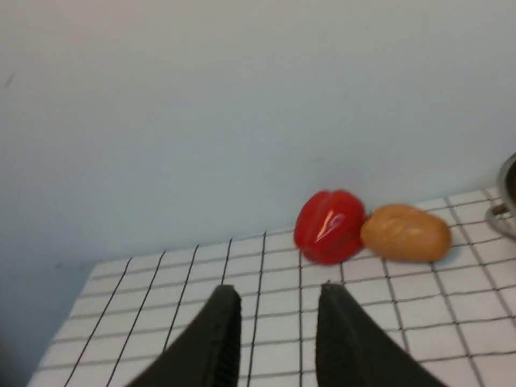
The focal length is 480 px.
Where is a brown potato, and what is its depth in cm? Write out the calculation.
Position in the image: (403, 233)
Edge pixels: (361, 228), (451, 237)
Apparent size = √((451 - 361)² + (237 - 228)²) = 90 px
True size ≈ 9.0 cm
Distance from the camera = focal length · true size / apparent size = 480 · 9.0 / 90 = 48.0 cm
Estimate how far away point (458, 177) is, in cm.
61.3
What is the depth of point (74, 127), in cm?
58.3
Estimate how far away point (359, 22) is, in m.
0.527
